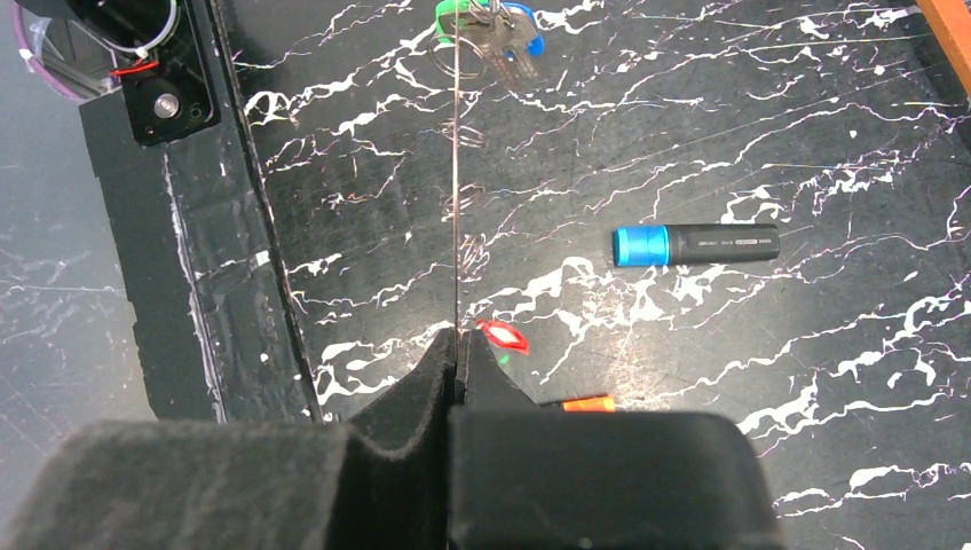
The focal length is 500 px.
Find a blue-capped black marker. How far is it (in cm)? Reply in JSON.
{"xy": [702, 243], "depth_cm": 32.4}
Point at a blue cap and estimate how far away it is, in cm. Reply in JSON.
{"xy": [641, 249], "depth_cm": 32.7}
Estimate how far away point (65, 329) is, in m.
0.383
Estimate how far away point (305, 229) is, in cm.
36.9
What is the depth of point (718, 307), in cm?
33.3
